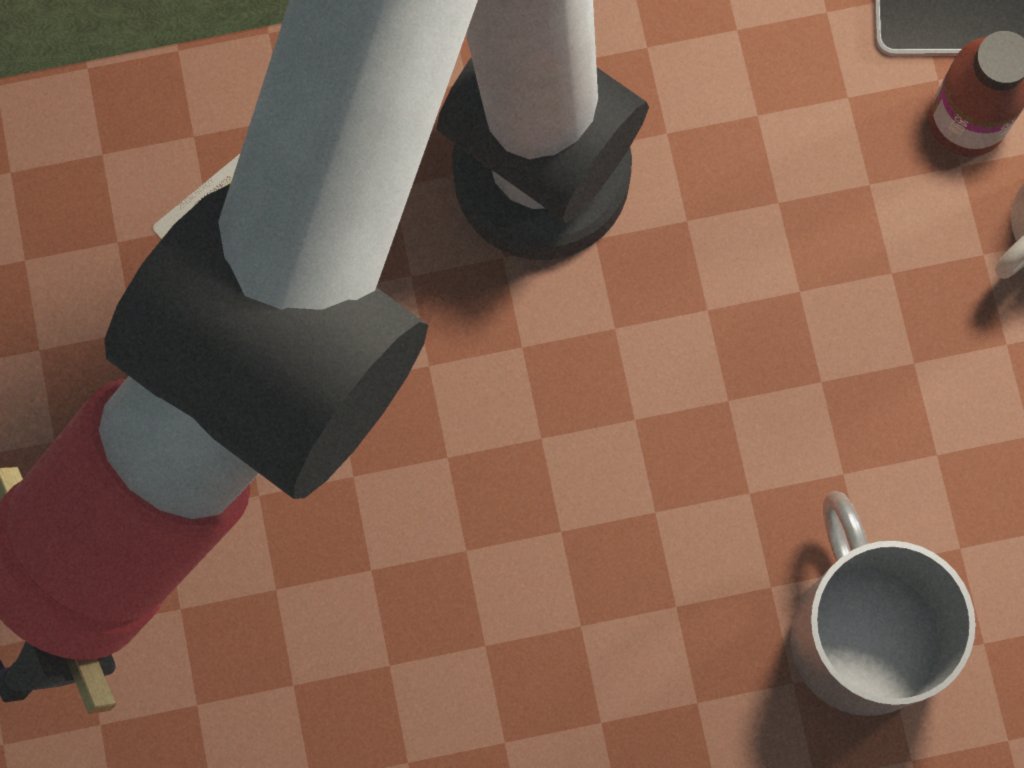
i need the depth for the surface at (966, 604)
(in m) No need to be exact. Just the number.
1.1
Which is further into the scene, the surface at (194, 7) or the bottle at (980, 95)?
surface at (194, 7)
Estimate the distance between the camera and the surface at (180, 593). (in m) No need to be exact. Just the number.
1.2
I'm checking: the mug at (880, 621) further than 0.6 m from the camera? True or false?
true
Given the surface at (135, 503) and the surface at (329, 753), return the one farther from the camera.
surface at (329, 753)
Please tell me the depth of the surface at (768, 175) as seen from the camera. (in m) No need to be exact. Just the number.
1.3
The surface at (849, 670) — depth (m)? No need to be exact. Just the number.
1.2
